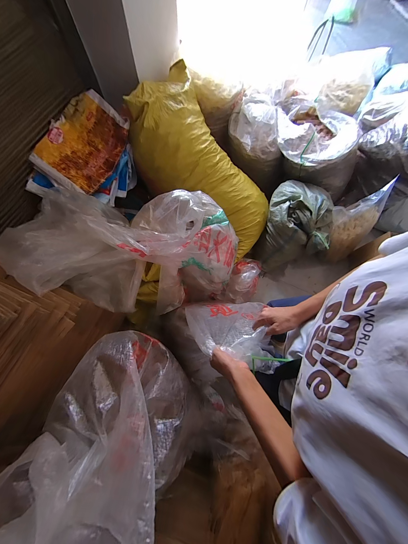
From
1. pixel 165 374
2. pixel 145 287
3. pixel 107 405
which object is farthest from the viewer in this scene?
pixel 145 287

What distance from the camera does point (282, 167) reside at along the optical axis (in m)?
1.217

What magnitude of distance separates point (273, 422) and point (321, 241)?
3.258 ft

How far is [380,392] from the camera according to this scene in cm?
17.4

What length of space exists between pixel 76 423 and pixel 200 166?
1.067 m

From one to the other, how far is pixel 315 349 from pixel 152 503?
1.625 feet

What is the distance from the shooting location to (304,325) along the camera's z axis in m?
0.444

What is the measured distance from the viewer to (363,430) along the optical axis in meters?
0.177

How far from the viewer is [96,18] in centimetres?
79.1

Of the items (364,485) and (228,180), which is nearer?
(364,485)

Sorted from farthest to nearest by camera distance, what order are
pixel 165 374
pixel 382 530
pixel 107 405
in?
pixel 165 374, pixel 107 405, pixel 382 530

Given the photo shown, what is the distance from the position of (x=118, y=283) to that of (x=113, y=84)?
98.3 cm

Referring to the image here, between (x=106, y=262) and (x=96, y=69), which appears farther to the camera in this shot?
(x=96, y=69)

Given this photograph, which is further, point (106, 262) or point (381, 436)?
point (106, 262)

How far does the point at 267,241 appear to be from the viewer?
123.2 cm

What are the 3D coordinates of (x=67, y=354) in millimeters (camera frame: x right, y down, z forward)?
(-497, 301, 748)

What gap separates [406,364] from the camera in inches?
6.51

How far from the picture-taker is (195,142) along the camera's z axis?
977 millimetres

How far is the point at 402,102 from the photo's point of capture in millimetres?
1241

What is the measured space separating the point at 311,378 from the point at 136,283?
2.171ft

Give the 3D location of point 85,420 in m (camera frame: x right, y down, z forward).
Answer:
(-0.321, 0.403, 0.555)

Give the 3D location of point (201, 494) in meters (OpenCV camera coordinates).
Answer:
(-0.009, 0.764, 0.703)

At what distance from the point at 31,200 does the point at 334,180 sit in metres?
1.577
